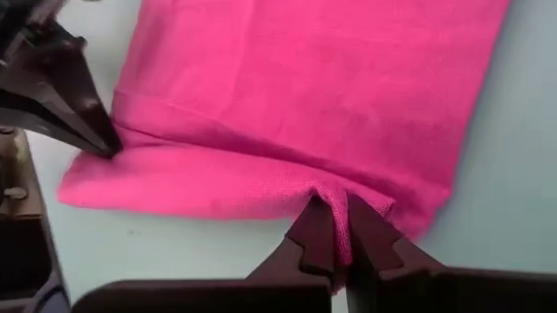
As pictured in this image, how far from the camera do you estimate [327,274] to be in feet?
0.199

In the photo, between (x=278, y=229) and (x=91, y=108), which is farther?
(x=91, y=108)

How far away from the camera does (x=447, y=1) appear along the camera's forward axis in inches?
5.17

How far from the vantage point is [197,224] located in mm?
200

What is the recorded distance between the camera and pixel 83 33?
30.1cm

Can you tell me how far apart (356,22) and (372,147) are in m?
0.060

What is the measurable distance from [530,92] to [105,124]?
24.2cm

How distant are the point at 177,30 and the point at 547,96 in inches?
7.97

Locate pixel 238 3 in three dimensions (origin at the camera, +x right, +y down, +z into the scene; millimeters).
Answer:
(-23, -88, 191)

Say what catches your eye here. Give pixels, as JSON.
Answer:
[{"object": "thick folded strip", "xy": [221, 176]}]

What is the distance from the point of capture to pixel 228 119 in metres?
0.183

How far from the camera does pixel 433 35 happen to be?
13.5cm

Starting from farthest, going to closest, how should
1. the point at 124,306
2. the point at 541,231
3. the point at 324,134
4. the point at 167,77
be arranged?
the point at 167,77 → the point at 324,134 → the point at 541,231 → the point at 124,306

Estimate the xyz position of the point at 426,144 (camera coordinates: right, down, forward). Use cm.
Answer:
(6.2, -0.5, 13.5)

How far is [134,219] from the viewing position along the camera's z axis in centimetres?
23.2

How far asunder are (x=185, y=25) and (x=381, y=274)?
20.4cm

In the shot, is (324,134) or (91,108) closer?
(324,134)

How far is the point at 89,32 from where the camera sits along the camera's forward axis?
0.974 feet
